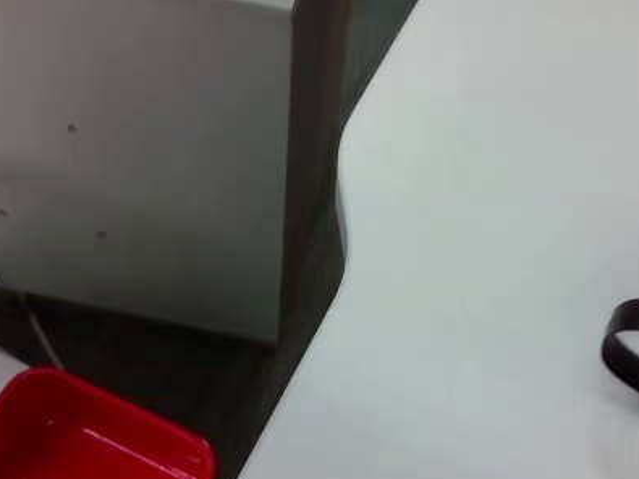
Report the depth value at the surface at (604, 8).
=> 35.7 cm
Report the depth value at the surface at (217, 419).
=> 110.5 cm
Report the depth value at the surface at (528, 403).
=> 28.0 cm
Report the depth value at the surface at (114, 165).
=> 83.8 cm
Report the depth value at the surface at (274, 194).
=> 82.2 cm
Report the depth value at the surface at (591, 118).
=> 33.2 cm
